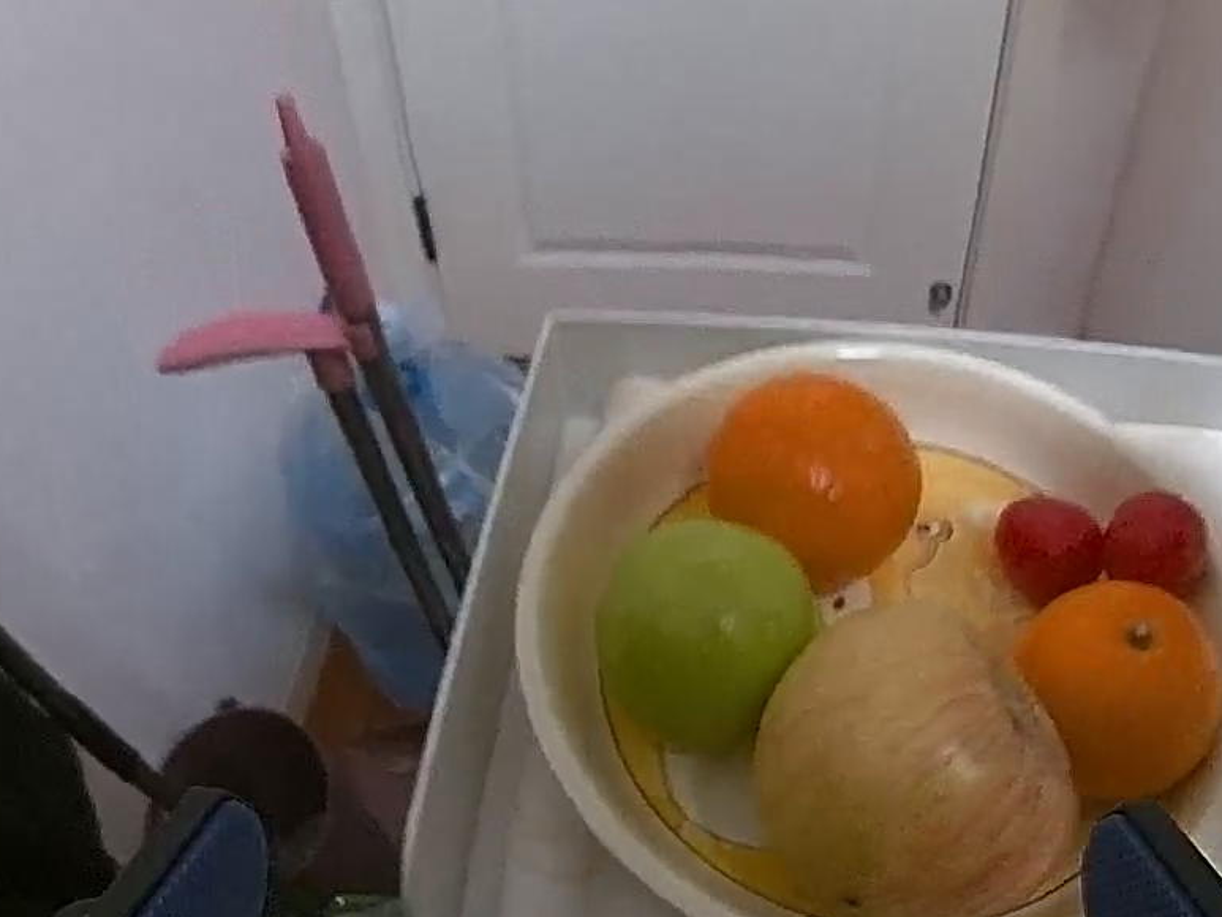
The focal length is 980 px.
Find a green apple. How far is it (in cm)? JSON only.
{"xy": [705, 633], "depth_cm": 21.9}
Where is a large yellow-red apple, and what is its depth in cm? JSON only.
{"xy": [916, 773], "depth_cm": 17.2}
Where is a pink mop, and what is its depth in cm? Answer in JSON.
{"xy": [329, 231], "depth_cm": 39.6}
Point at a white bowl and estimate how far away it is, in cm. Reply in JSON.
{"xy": [547, 568], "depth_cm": 25.0}
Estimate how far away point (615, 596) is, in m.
0.229
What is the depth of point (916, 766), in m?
0.173
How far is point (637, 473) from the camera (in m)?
0.284
